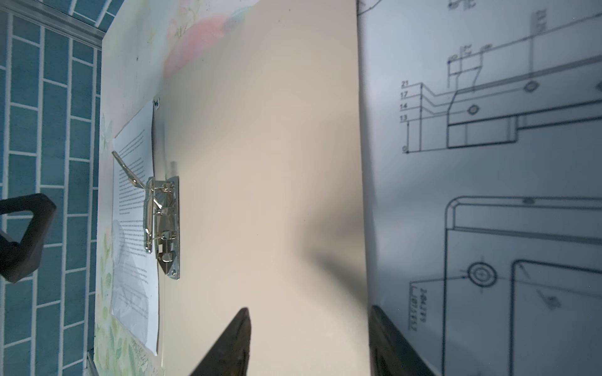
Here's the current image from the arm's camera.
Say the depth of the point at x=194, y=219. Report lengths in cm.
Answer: I'd say 19.8 cm.
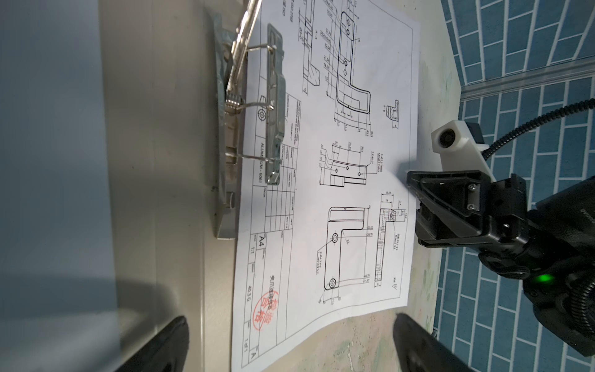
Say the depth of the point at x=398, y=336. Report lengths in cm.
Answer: I'd say 9.0 cm.
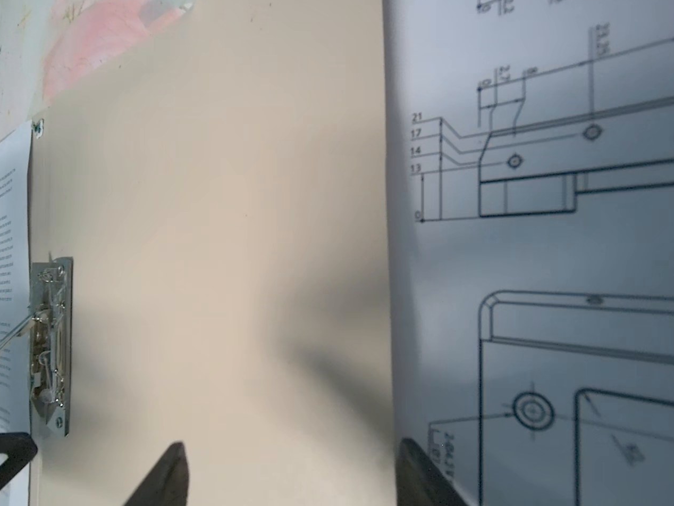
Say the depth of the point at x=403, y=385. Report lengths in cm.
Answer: I'd say 10.9 cm.
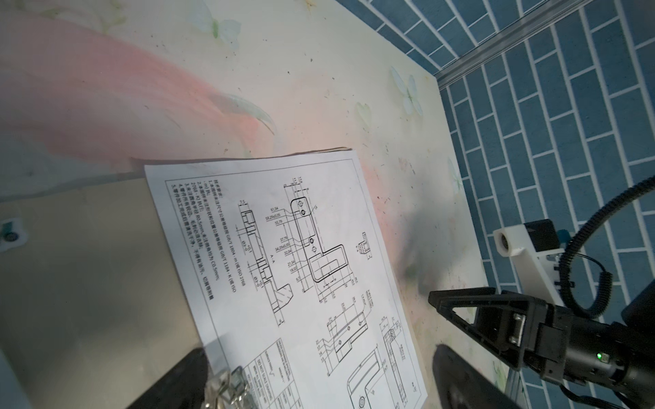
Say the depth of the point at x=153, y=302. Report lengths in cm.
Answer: I'd say 12.3 cm.
